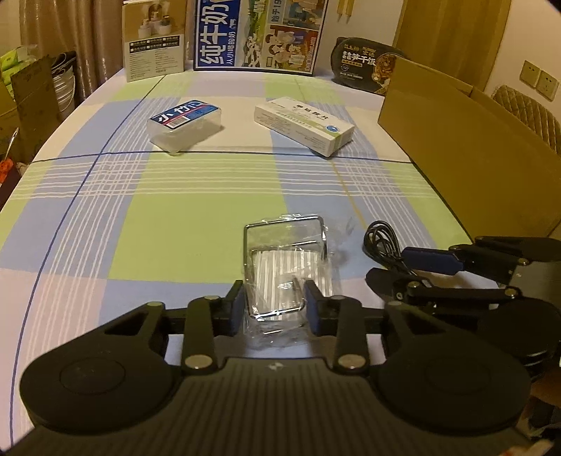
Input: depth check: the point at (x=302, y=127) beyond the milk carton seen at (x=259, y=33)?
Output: no
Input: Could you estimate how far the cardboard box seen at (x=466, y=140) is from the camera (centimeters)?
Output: The depth is 22.6 centimeters.
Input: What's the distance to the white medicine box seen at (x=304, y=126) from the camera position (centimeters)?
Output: Somewhere near 30.0 centimeters.
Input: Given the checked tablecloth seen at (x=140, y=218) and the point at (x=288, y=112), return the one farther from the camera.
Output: It's the point at (x=288, y=112).
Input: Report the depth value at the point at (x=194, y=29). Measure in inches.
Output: 16.4 inches from the camera.
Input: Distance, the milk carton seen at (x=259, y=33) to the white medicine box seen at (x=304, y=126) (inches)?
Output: Roughly 13.0 inches.
